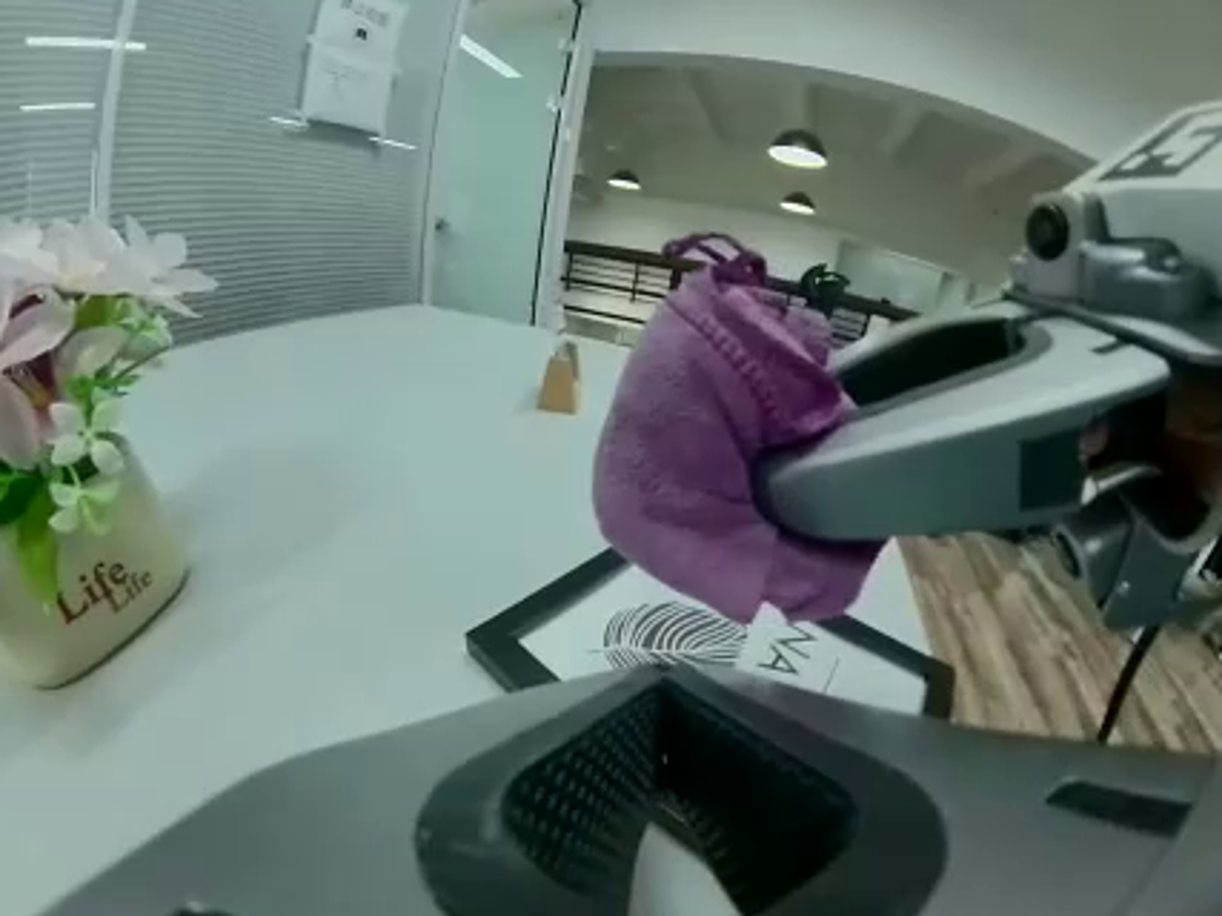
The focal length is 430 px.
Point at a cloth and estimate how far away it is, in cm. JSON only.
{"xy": [728, 379], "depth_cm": 9.7}
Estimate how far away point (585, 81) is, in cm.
209.1
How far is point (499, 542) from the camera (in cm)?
25.6
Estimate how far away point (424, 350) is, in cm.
61.3
